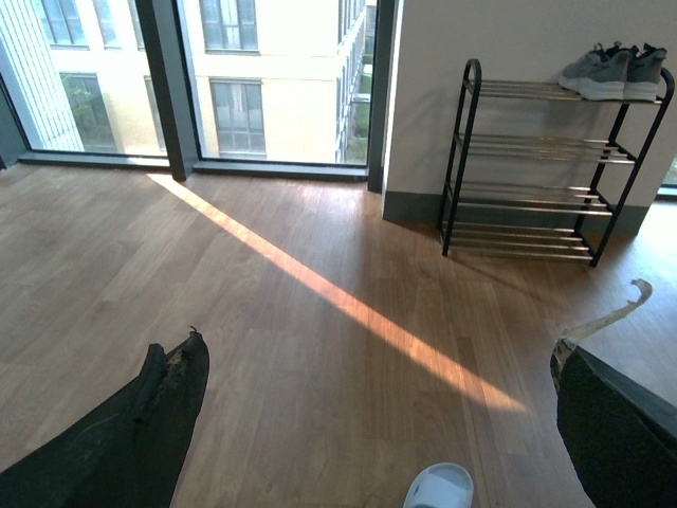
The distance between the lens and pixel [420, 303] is 107.3 cm.
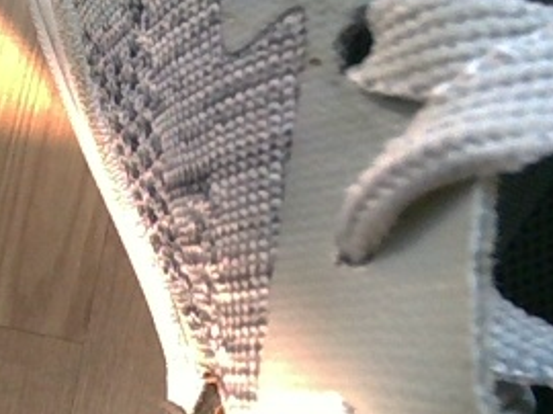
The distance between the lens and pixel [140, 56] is 8.8 cm.
